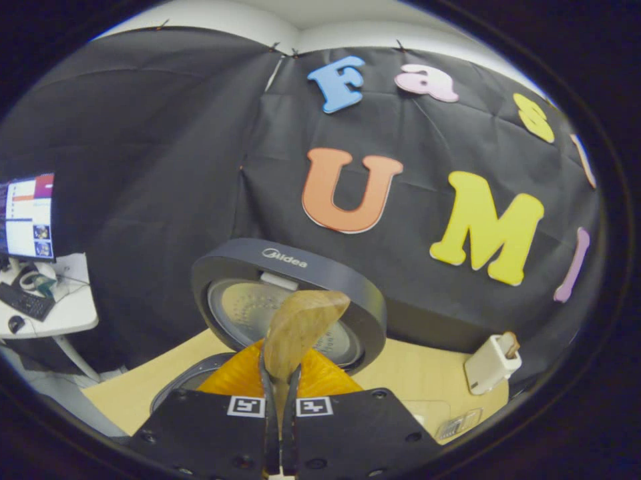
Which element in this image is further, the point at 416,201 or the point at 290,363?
the point at 416,201

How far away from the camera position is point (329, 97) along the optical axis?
73.4 cm

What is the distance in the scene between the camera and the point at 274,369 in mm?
92

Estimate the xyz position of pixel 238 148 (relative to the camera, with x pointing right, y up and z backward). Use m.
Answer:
(-0.307, 0.429, -0.770)

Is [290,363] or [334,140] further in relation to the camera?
[334,140]

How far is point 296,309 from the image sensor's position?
0.094m

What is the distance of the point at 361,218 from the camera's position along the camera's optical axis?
72.0 cm

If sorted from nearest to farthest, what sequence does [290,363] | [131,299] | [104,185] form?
[290,363] < [104,185] < [131,299]

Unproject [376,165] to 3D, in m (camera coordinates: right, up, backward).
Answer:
(0.198, 0.285, -0.695)

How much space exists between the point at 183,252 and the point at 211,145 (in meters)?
0.481

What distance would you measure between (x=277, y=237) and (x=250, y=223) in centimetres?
15.0

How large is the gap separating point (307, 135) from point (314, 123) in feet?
0.238

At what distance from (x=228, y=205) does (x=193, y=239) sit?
20.7 centimetres

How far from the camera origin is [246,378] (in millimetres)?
80

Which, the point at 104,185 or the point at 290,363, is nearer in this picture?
the point at 290,363

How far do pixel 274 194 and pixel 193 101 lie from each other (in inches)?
20.83

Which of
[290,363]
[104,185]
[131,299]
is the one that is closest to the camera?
[290,363]

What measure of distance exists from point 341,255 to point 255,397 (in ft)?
2.270

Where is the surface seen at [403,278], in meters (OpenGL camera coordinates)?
(0.273, -0.130, -0.666)

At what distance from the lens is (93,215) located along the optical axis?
49.0 centimetres

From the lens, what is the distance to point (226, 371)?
8.4 centimetres

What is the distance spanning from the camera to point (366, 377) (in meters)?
0.476

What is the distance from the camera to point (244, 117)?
2.428 feet
